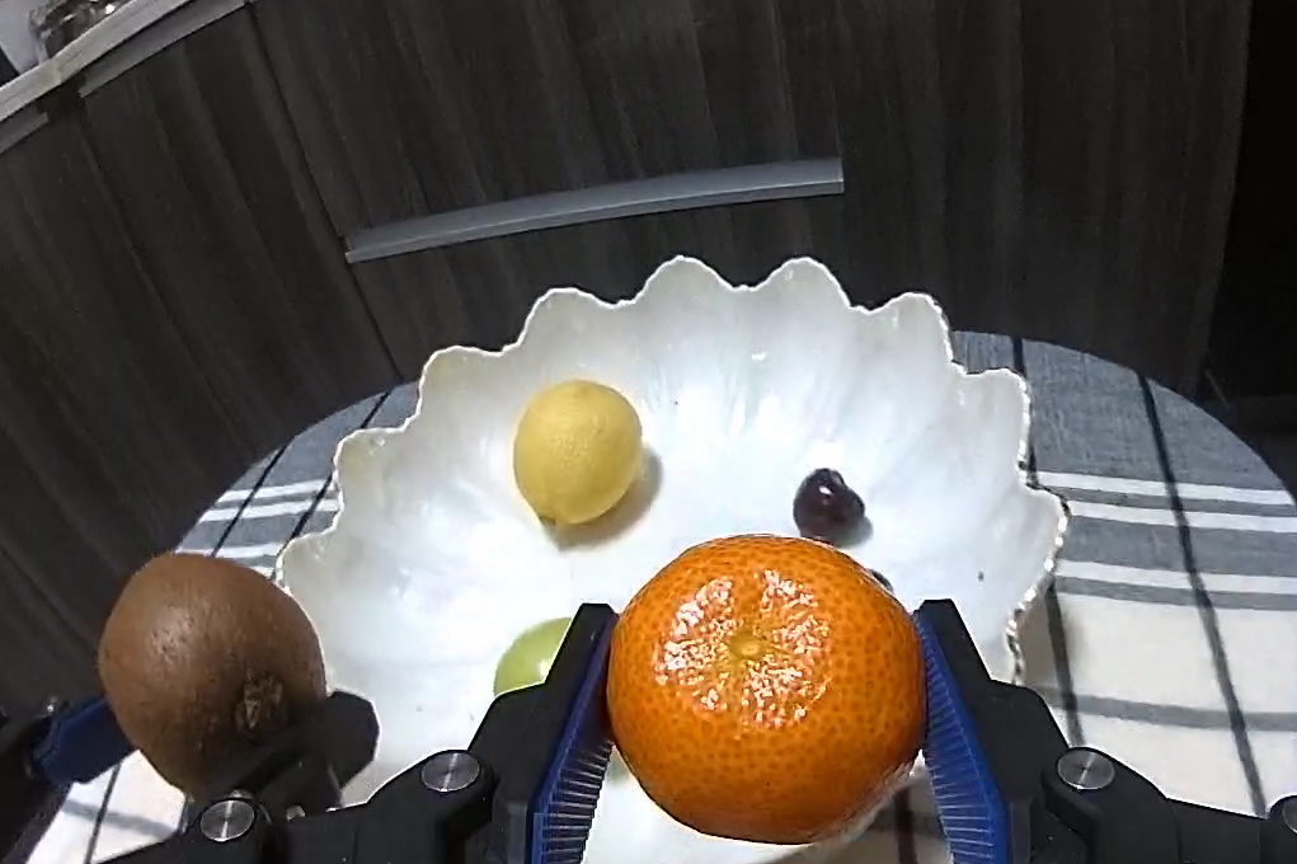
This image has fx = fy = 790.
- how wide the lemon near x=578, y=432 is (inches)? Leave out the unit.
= 2.1
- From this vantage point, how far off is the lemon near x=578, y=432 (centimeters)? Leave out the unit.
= 30.7
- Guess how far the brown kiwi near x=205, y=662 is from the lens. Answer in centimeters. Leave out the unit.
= 12.0
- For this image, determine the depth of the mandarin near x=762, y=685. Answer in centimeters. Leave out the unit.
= 9.5
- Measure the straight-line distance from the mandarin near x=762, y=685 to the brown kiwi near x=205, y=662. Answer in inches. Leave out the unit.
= 4.5
